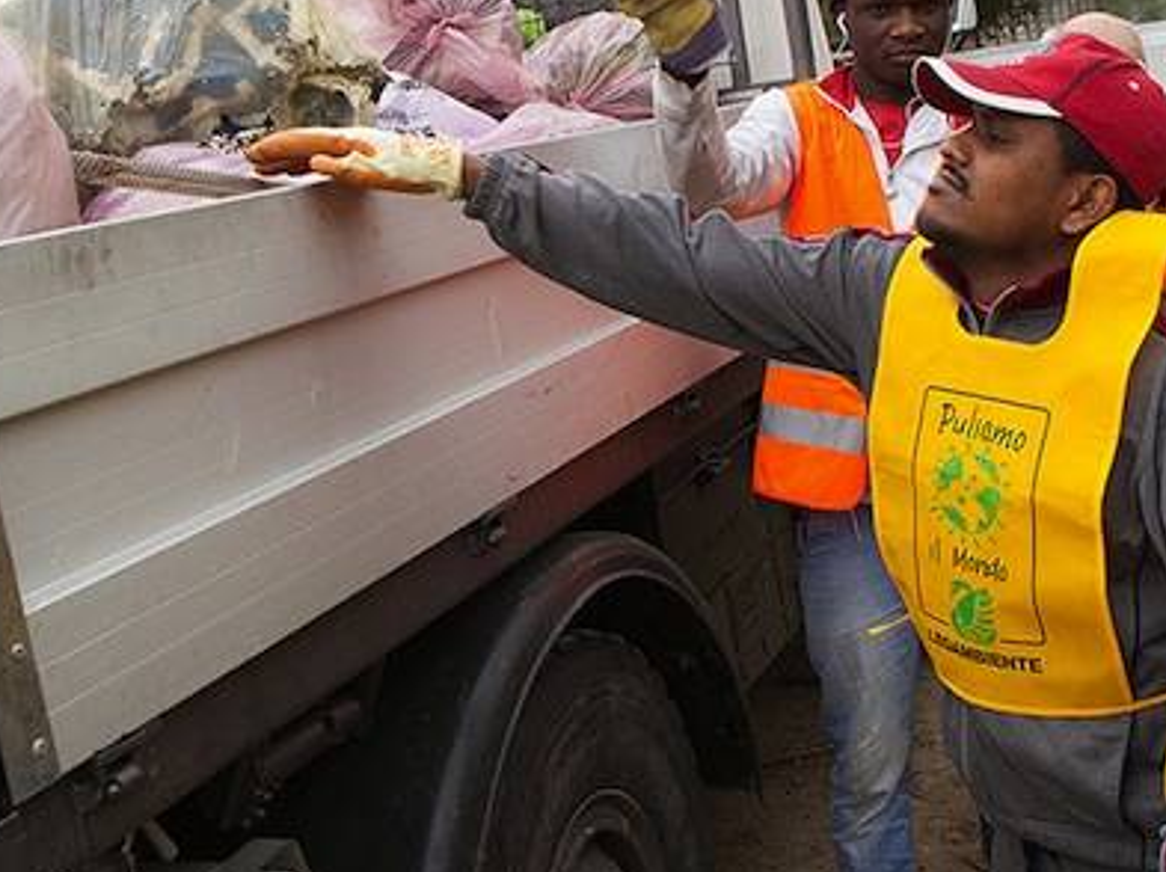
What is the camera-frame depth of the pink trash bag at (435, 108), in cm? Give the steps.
Edge pixels: (376, 100), (496, 126)
Actual size across the view ≈ 19.5 cm
Apparent size = √((496 - 376)² + (126 - 100)²) = 123 px
Focal length ≈ 1680 px
Depth = focal length × actual size / apparent size = 1680 × 19.5 / 123 = 266.3 cm
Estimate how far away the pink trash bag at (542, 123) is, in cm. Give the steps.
Edge pixels: (469, 146), (619, 121)
Actual size across the view ≈ 25.6 cm
Apparent size = √((619 - 469)² + (146 - 121)²) = 152 px
Depth = focal length × actual size / apparent size = 1680 × 25.6 / 152 = 282.9 cm
